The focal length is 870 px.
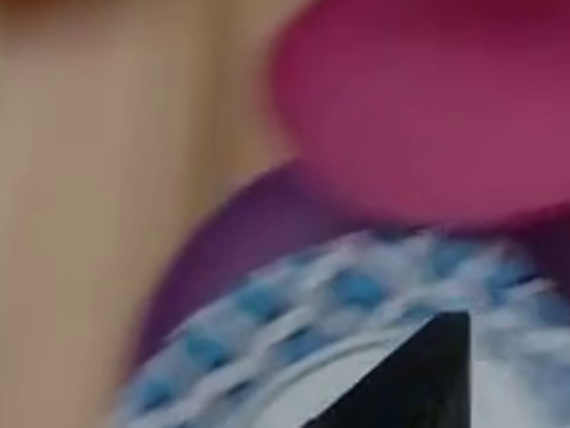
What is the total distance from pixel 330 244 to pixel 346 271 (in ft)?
0.055

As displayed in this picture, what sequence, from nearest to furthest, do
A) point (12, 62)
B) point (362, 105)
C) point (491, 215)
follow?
point (491, 215) → point (362, 105) → point (12, 62)

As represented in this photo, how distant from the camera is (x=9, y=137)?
19.99 inches

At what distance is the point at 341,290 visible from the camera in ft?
1.163

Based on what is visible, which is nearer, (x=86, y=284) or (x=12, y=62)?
(x=86, y=284)

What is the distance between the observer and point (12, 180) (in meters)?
0.490

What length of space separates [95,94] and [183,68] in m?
0.050

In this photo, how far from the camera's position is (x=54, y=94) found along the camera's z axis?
20.25 inches

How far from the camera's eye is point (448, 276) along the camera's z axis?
0.333 m

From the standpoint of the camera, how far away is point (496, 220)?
312 millimetres

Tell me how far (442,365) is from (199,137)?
1.259 feet

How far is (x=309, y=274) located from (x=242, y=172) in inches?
3.96

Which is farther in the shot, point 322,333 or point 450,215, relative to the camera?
point 322,333

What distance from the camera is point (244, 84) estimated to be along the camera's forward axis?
47.1cm

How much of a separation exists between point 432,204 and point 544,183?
52 mm

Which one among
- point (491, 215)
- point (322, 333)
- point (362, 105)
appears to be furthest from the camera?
point (362, 105)

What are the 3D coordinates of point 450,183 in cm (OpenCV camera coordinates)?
(6.8, -1.3, 35.2)

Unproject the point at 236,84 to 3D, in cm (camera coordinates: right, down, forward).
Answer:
(-2.3, -6.8, 47.3)

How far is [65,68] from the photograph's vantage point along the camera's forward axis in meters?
0.523

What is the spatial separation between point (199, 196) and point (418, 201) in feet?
0.467

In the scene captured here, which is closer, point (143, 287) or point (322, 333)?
point (322, 333)

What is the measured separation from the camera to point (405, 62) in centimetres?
42.0

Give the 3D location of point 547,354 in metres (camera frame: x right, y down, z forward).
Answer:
(0.091, 0.050, 0.294)
